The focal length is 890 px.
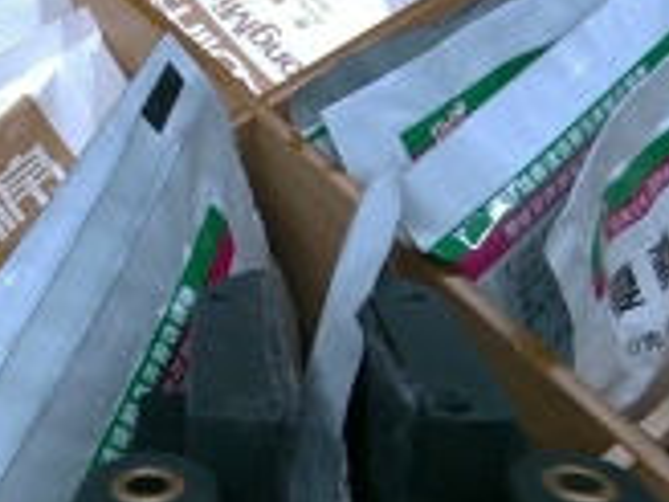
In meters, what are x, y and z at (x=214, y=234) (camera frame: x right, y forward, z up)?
(-0.016, 0.114, 0.002)

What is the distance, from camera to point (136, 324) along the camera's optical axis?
0.337 ft

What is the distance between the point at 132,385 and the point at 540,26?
83 millimetres

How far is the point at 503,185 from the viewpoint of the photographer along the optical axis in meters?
0.119

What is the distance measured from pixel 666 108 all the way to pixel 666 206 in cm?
1.4

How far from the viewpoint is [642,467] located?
104mm

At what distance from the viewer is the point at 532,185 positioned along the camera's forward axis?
0.121 metres

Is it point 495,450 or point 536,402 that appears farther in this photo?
point 536,402

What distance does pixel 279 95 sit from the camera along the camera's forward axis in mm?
133

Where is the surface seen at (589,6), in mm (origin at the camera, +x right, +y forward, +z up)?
(38, 140, 37)

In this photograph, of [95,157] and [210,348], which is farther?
[95,157]

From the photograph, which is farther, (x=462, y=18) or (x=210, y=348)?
(x=462, y=18)

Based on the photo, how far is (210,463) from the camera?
71 mm

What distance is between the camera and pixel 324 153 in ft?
0.415

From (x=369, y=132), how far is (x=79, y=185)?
0.136ft

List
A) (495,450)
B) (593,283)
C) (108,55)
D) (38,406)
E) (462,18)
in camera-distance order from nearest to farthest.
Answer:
(495,450) < (38,406) < (593,283) < (462,18) < (108,55)

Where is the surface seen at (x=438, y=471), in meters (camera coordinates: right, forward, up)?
(0.008, 0.072, -0.018)

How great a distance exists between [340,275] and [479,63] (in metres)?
0.055

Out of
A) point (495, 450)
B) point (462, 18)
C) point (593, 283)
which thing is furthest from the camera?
point (462, 18)

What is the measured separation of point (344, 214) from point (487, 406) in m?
0.056

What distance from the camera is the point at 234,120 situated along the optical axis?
0.132 metres

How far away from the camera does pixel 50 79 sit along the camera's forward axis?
0.155 metres

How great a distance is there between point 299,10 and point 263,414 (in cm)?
12.6
